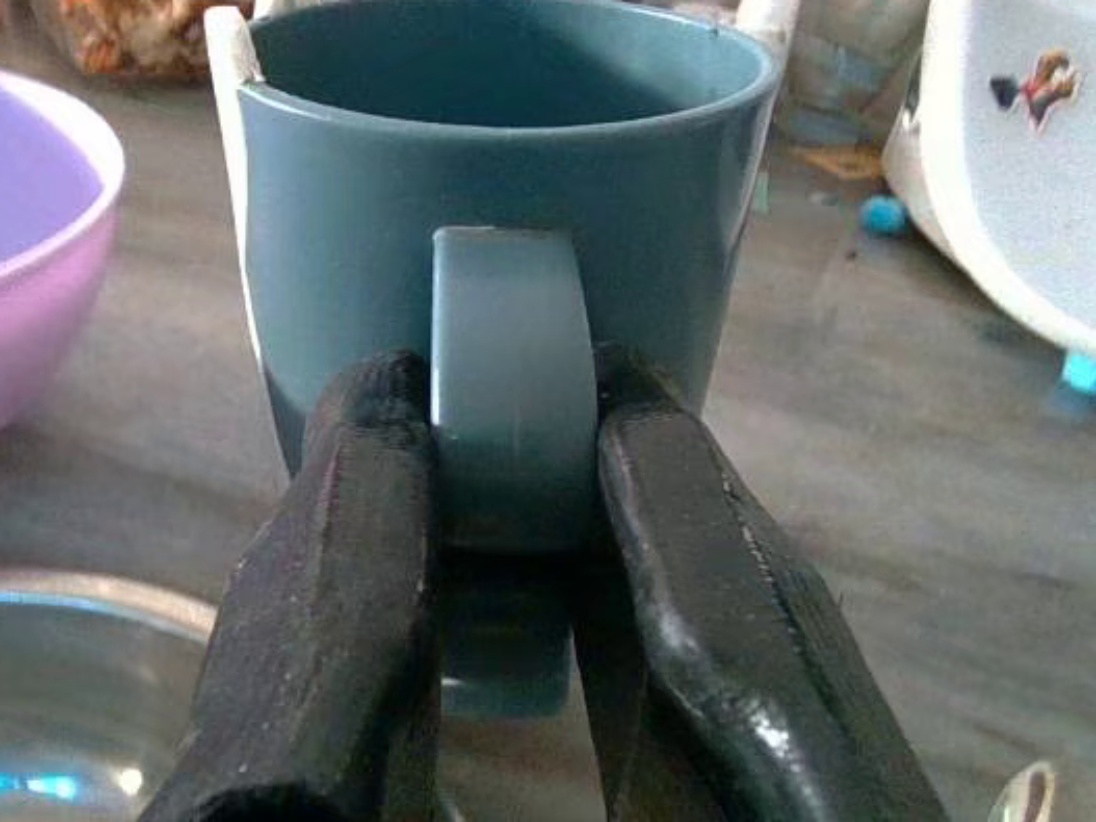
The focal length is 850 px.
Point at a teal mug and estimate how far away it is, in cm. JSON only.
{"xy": [491, 184], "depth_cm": 8.8}
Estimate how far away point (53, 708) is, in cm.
11.7
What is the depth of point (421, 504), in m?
0.065
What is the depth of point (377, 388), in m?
0.083
